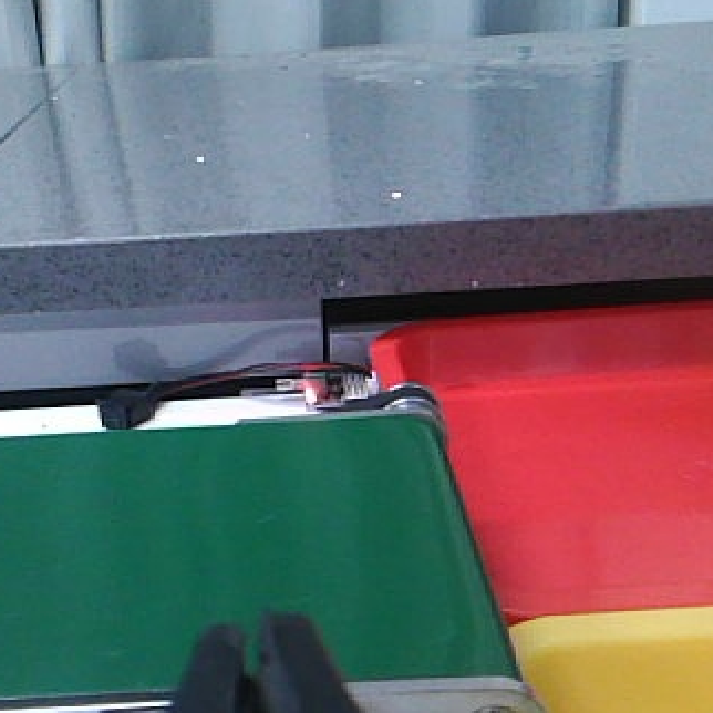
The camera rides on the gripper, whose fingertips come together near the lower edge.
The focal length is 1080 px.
Query: Measure the gap from the fingertips to the red tray located at (696,457). Use mm. Leave out the unit.
Result: 425
